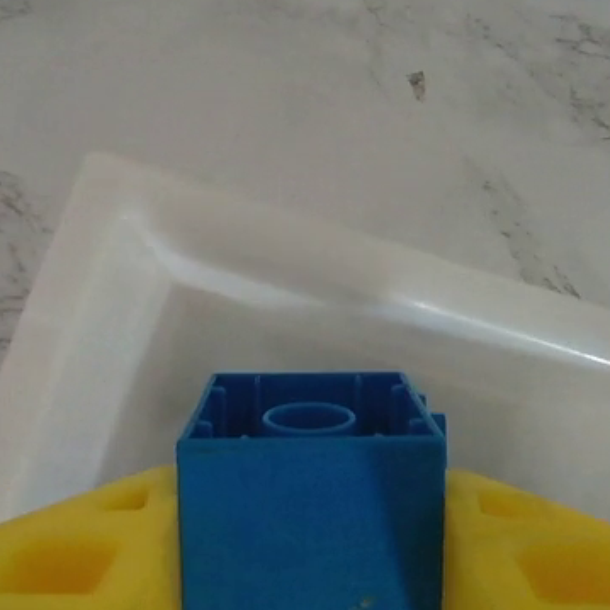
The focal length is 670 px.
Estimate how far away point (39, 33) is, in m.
0.204
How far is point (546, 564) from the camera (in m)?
0.071
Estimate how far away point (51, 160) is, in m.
0.196
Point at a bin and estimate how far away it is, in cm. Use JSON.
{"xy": [106, 259], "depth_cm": 11.3}
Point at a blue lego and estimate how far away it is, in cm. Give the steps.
Pixel: (311, 471)
Endpoints: (180, 540), (442, 540)
Size in pixels = 442 - 180 = 262 px
Actual size ≈ 3.2 cm
Depth = focal length × actual size / size in pixels = 670 × 3.2 / 262 = 8.2 cm
